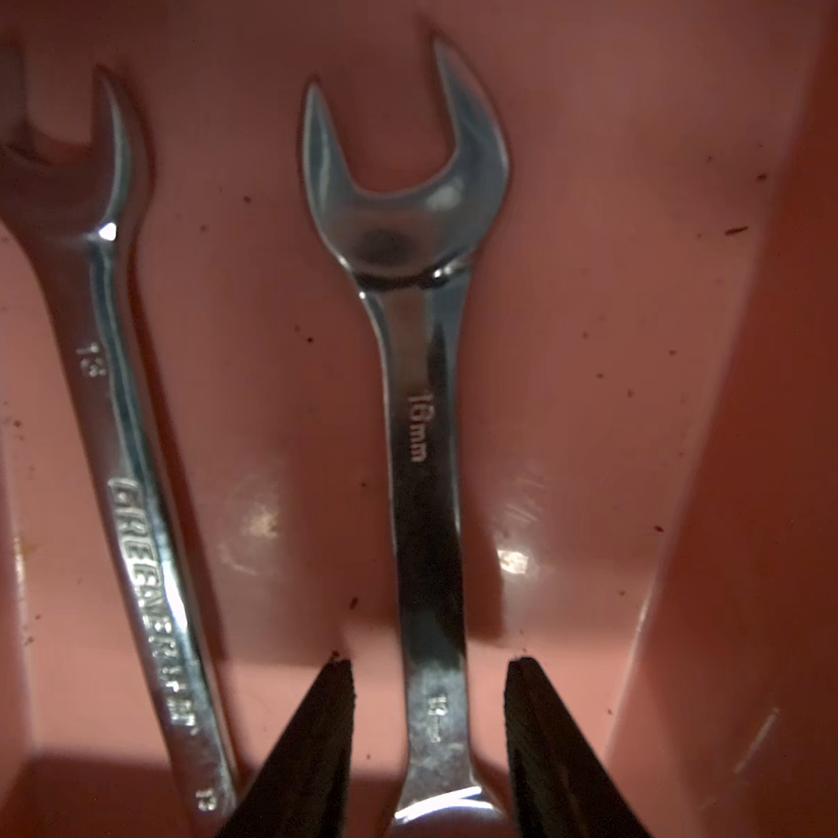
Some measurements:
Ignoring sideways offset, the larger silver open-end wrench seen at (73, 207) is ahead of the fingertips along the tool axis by 1.5 cm.
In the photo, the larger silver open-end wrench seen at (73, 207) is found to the left of the gripper.
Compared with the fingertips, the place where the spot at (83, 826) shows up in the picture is lower.
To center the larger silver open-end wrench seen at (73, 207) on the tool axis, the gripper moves 5.5 cm left and 8.2 cm up.
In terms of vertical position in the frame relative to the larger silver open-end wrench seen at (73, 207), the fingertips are further down.
